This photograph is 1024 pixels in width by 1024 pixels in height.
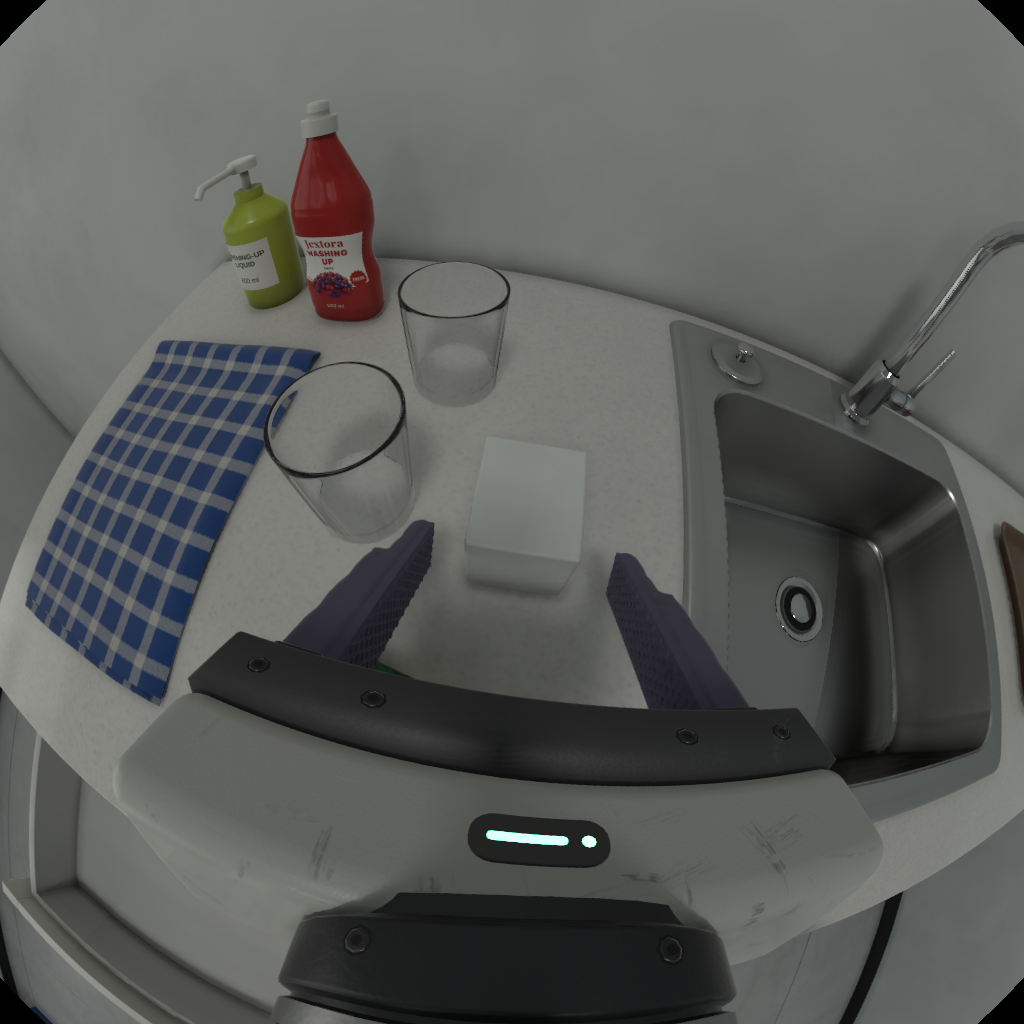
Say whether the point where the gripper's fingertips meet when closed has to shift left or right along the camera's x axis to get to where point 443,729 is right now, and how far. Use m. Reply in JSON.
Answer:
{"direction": "left", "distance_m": 0.017}

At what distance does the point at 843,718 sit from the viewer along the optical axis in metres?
0.38

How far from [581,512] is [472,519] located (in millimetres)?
58

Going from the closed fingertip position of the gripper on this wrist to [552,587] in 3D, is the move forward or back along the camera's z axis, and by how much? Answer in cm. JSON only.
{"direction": "forward", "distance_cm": 4.0}

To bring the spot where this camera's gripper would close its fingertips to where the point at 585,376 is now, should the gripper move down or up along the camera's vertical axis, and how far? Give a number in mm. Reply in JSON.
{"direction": "up", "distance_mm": 146}

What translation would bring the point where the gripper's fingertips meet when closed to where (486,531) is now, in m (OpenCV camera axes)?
(-0.018, -0.014, 0.003)

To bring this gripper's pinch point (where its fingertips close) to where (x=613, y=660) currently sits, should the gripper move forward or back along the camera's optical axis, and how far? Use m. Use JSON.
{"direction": "forward", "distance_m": 0.037}

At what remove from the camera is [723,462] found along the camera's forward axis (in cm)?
46.7

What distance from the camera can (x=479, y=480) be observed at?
0.734 feet

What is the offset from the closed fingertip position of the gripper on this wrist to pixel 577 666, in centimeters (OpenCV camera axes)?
(3.5, 7.1, 3.4)

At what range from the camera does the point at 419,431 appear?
1.025 feet

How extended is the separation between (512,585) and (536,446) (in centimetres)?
8.5

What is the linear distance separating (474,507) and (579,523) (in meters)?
0.06

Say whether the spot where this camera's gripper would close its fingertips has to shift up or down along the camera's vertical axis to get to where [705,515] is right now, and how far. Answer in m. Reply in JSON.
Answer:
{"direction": "up", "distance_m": 0.021}

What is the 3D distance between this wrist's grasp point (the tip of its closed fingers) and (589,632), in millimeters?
81

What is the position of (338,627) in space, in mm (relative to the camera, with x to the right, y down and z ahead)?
(-46, 31, 101)

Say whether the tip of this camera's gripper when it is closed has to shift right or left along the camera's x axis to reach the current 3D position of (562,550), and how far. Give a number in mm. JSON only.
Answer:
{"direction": "right", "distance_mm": 20}

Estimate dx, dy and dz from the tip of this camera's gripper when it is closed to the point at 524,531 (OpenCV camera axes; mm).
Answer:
(1, -14, 5)

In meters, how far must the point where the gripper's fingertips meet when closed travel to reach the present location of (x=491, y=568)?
0.03

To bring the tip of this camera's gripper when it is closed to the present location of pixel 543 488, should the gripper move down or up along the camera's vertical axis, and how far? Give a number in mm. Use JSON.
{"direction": "up", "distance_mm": 37}
